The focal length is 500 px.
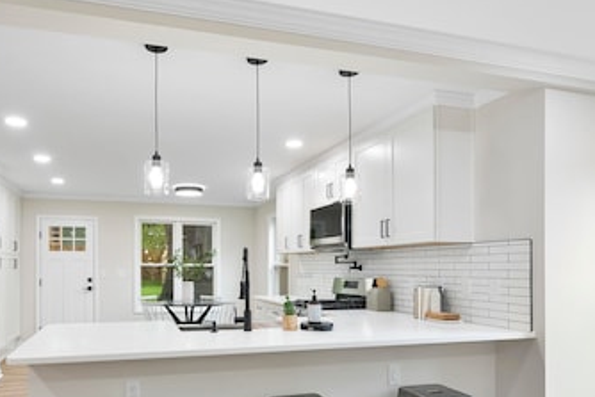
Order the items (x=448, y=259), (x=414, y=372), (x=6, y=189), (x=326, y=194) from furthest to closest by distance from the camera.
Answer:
1. (x=6, y=189)
2. (x=326, y=194)
3. (x=448, y=259)
4. (x=414, y=372)

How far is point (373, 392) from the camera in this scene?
2848 millimetres

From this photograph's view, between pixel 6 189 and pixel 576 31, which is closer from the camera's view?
pixel 576 31

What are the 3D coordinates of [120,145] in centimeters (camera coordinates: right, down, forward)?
(-165, -48, 452)

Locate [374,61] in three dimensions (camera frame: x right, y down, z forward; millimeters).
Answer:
(355, -647, 2582)

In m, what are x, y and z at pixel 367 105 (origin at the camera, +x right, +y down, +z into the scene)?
(0.47, -0.64, 3.75)

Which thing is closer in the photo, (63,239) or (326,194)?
(326,194)

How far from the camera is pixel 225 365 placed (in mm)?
2528

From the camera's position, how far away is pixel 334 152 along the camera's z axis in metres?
4.89

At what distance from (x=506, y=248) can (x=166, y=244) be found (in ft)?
19.0

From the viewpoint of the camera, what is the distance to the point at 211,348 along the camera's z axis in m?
2.25

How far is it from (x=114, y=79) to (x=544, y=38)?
2.32m

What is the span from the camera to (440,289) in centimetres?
370

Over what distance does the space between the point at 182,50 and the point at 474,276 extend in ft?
7.67

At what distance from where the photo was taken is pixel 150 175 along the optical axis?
8.98 feet

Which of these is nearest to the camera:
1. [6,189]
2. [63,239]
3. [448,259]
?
[448,259]

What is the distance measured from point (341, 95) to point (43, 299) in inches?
225

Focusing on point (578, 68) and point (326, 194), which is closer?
point (578, 68)

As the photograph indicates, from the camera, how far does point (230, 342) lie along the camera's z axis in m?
2.38

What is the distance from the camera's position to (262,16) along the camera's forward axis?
224 cm

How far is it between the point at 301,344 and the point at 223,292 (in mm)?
5934

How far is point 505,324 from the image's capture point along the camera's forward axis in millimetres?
3147

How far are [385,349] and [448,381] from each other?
18.7 inches
